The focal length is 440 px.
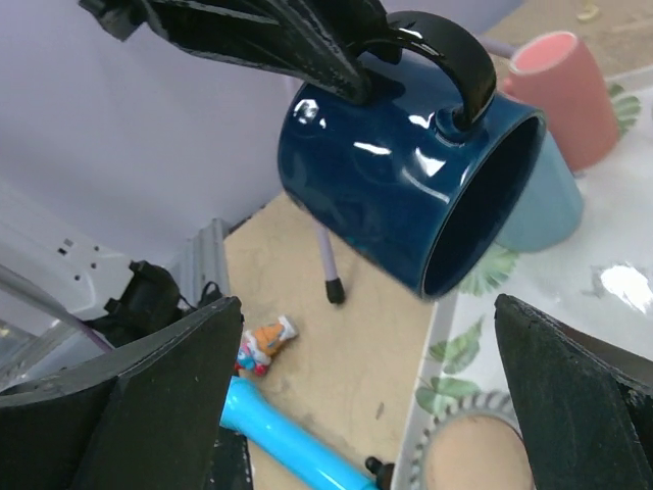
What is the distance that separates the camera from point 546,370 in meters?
0.10

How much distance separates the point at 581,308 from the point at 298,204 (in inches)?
9.37

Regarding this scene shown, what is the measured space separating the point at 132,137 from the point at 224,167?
14.1 cm

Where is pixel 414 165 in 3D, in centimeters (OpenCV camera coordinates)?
(3.0, -2.6, 14.7)

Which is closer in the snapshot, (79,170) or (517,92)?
(517,92)

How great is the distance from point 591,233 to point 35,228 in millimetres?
473

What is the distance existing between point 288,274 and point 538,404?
48.0 centimetres

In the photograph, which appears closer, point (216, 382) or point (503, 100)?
point (216, 382)

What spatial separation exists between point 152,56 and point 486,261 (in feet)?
1.77

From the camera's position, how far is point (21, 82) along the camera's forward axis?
63.0 centimetres

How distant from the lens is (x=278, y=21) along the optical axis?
0.480 feet

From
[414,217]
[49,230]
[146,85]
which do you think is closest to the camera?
[414,217]

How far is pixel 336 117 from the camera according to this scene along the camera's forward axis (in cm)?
16.5

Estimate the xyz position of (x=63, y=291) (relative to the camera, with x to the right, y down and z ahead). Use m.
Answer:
(-0.240, 0.043, 0.428)

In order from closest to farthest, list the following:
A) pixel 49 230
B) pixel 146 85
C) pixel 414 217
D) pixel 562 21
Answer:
pixel 414 217, pixel 49 230, pixel 562 21, pixel 146 85

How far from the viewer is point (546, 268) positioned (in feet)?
1.14

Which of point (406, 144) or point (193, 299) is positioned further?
point (193, 299)

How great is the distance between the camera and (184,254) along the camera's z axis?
79.1cm

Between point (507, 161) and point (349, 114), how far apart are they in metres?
0.07

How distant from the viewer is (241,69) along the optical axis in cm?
67.8

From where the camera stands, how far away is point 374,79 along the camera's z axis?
0.522ft

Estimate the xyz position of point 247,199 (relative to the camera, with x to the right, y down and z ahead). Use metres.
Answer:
(-0.136, -0.079, 0.792)

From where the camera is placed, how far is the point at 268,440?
15.13 inches
